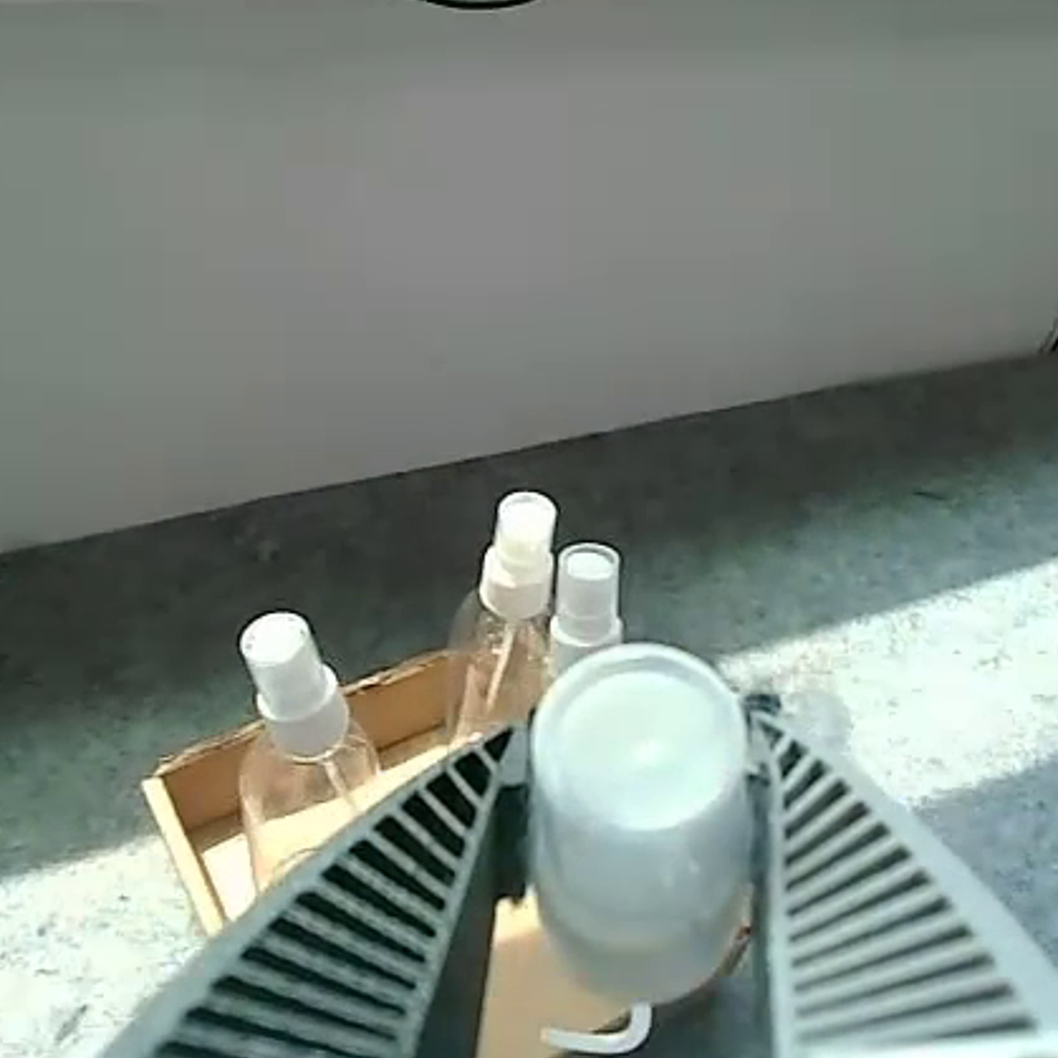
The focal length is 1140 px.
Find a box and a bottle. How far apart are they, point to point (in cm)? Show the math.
Box: pixel (397, 705), depth ≈ 44.2 cm
Bottle: pixel (301, 768), depth ≈ 33.3 cm
Difference across the image ≈ 1.0 cm
Depth difference = 44.2 - 33.3 = 10.9 cm
Total distance = sqrt(difference across the image^2 + depth difference^2) = sqrt(1.0^2 + 10.9^2) = 10.9 cm
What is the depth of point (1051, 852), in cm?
45.9
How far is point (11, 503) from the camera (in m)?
0.483
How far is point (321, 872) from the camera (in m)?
0.104
